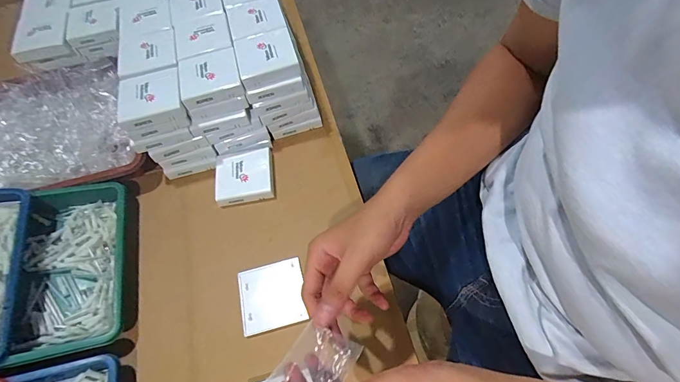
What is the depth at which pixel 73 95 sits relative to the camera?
625 mm

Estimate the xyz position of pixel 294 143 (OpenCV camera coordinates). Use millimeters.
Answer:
(-77, -79, 609)

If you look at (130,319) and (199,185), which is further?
(199,185)

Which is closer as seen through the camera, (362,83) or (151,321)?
(151,321)

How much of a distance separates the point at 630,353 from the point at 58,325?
0.613 meters

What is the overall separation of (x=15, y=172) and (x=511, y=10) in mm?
2131

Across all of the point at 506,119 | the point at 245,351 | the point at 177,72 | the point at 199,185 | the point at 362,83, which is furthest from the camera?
the point at 362,83

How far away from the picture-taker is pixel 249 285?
19.40 inches

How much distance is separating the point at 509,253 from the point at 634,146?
0.565 ft

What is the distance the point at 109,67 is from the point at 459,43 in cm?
158.9

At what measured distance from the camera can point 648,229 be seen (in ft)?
0.686

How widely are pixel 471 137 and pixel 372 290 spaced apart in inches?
7.78

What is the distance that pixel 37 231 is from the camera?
528mm

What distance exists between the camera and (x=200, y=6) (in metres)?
0.595

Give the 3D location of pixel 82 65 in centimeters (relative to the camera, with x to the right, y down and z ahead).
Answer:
(-45.0, -21.9, 64.5)

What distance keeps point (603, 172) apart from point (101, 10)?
75.1 cm

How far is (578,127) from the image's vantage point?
0.243 metres

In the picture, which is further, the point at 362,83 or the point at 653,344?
the point at 362,83

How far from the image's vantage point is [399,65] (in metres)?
1.732

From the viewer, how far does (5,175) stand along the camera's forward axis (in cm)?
54.4

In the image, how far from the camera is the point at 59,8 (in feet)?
2.102

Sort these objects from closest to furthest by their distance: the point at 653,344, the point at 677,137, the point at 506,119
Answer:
the point at 677,137 → the point at 653,344 → the point at 506,119

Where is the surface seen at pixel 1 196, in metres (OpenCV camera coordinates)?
(-0.464, 0.008, 0.506)
